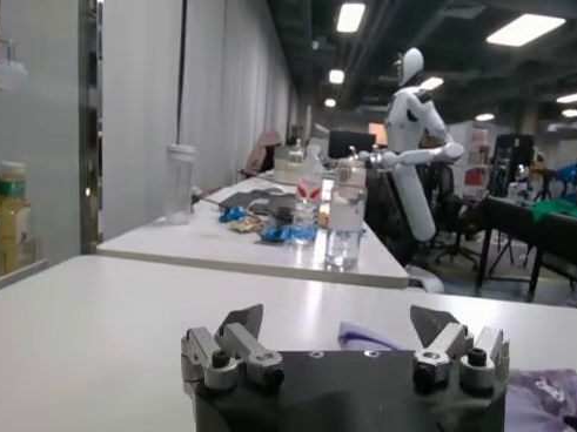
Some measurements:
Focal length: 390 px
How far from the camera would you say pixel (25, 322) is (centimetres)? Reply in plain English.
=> Its depth is about 44 centimetres.
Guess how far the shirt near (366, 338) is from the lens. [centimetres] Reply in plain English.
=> That's 43 centimetres.
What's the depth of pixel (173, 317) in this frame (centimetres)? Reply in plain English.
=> Estimated at 48 centimetres.
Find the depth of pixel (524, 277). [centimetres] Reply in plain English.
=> Looks like 304 centimetres.
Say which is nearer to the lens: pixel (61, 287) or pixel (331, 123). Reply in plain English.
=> pixel (61, 287)
